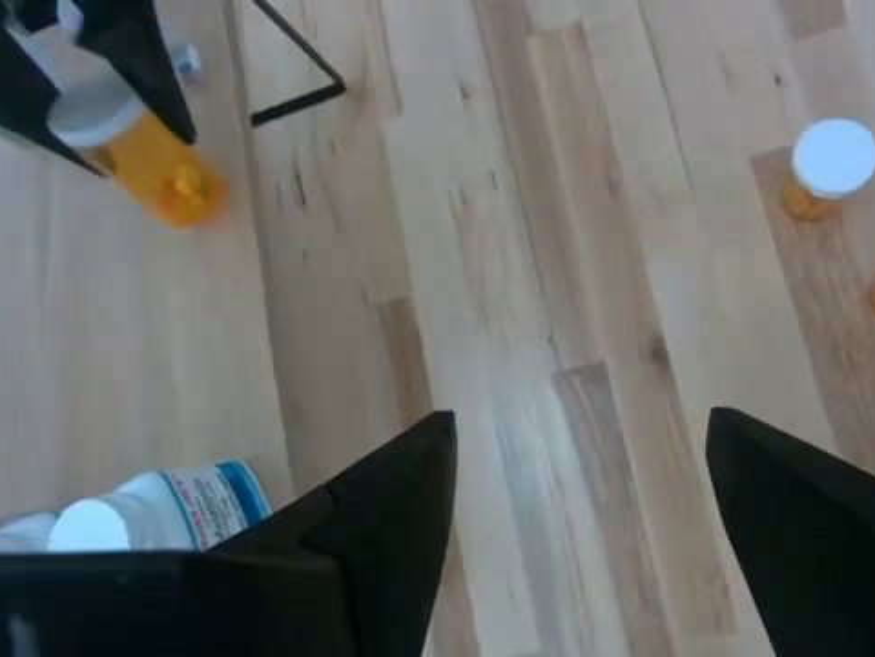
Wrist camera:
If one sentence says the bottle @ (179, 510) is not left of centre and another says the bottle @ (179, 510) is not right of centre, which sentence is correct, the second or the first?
The second
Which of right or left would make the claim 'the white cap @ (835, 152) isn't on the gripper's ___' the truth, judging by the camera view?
Left
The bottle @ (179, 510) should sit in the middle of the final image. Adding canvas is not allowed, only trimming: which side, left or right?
Right
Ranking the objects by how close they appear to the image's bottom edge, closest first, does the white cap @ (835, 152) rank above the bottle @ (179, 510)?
No
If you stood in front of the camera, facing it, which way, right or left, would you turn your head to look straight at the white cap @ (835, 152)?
Left
